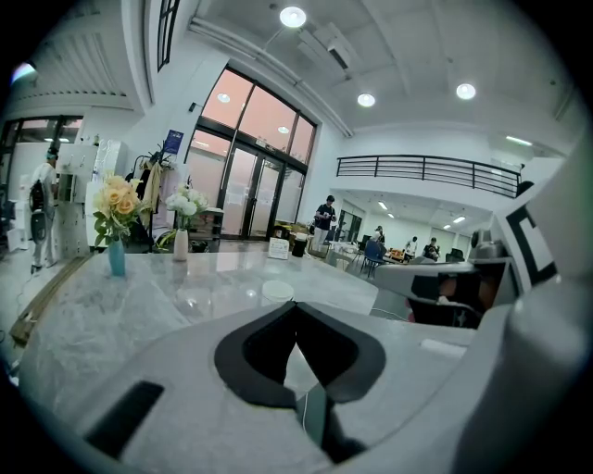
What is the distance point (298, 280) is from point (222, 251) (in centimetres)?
256.9

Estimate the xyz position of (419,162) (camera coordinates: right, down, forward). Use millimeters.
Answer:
(3744, -2155, 3188)

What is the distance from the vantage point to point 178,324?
21.6 centimetres

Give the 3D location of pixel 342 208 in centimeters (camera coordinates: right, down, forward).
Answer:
(209.1, -110.5, 616.8)

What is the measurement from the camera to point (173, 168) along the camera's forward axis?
190.4 centimetres

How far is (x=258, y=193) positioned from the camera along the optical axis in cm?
372.4

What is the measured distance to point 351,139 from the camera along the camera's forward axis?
4969 millimetres

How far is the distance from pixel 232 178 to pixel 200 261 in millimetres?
3202

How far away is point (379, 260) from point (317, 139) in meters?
4.47

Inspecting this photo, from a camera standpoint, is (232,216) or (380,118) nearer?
(232,216)

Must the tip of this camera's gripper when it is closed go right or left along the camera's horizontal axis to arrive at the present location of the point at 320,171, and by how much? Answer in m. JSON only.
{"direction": "right", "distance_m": 0.840}

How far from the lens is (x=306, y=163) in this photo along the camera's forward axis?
15.298 feet

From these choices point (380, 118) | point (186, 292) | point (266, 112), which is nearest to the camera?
point (186, 292)

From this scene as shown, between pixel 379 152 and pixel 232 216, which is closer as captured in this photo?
pixel 232 216

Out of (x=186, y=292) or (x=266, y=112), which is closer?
(x=186, y=292)

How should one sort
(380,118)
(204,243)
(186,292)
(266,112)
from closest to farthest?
(186,292), (204,243), (266,112), (380,118)

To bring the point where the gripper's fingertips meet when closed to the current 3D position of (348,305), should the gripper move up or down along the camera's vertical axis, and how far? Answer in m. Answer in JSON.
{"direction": "down", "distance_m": 0.209}

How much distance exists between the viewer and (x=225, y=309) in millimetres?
315

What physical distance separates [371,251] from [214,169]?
419.5cm

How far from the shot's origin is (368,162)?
443.4 centimetres

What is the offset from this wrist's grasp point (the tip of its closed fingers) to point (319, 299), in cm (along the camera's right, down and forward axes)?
(7.3, 18.4, 35.7)

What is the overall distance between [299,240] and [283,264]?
0.797 feet

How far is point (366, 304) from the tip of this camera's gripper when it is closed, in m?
0.51

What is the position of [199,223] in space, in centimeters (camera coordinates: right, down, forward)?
(-216.2, -20.8, 276.9)

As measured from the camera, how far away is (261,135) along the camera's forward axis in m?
3.33

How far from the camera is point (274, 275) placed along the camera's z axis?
59.1cm

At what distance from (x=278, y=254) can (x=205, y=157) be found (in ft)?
10.49
